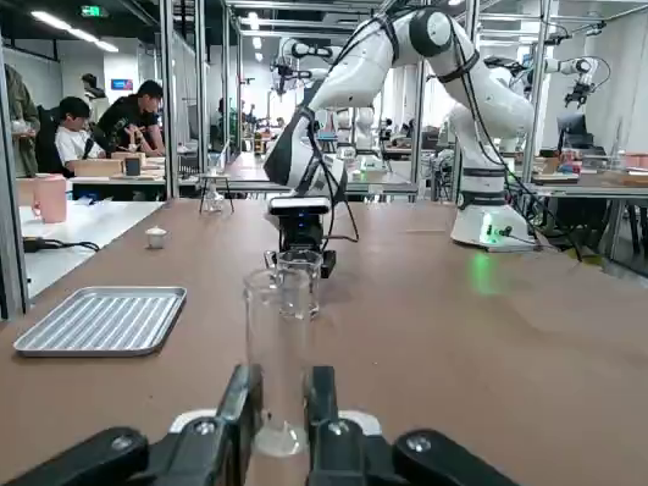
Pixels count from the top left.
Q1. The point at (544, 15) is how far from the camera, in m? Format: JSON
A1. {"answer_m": 2.71}

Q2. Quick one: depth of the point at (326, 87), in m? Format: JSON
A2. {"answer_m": 0.98}

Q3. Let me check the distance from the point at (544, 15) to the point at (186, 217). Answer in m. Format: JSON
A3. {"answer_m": 2.42}

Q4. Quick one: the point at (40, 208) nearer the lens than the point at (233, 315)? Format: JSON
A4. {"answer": false}

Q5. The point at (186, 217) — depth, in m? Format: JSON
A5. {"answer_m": 1.53}

